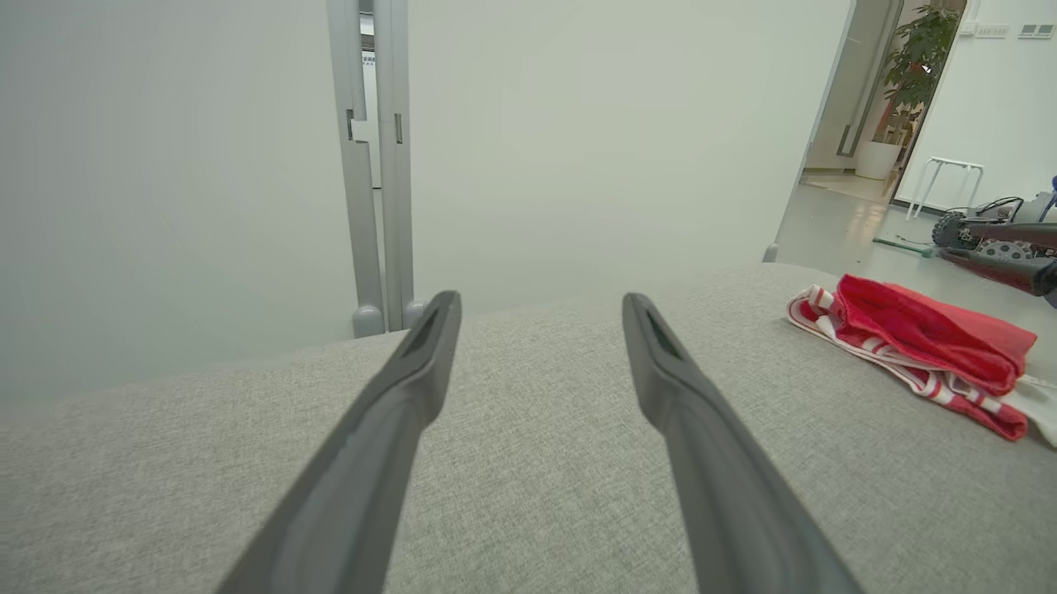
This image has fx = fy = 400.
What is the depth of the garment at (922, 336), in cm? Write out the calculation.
Real size ~ 6.2 cm
Opposite edges: (901, 379), (939, 303)
Size in pixels = sqrt((939 - 901)**2 + (379 - 303)**2) = 85 px
Depth = focal length * real size / size in pixels = 400 * 6.2 / 85 = 29.2 cm
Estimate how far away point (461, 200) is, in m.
0.588
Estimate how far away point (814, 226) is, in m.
2.554
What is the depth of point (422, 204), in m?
0.562
